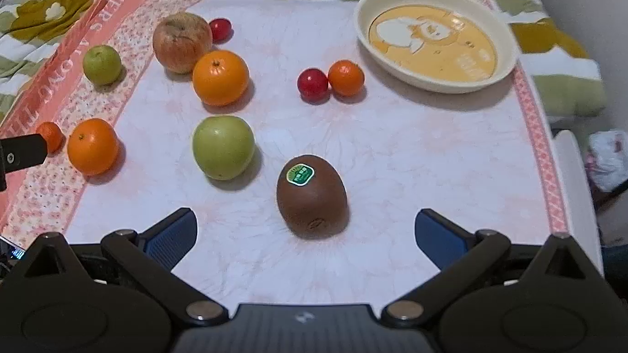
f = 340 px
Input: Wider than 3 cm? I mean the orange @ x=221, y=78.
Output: Yes
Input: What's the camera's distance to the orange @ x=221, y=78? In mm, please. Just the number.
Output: 322
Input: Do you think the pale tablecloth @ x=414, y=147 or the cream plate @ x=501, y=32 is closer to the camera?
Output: pale tablecloth
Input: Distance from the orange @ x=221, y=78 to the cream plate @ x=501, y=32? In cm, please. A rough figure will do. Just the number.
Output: 34
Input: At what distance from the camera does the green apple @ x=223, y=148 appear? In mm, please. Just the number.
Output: 269
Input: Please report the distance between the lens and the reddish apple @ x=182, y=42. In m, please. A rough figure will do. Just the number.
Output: 0.35
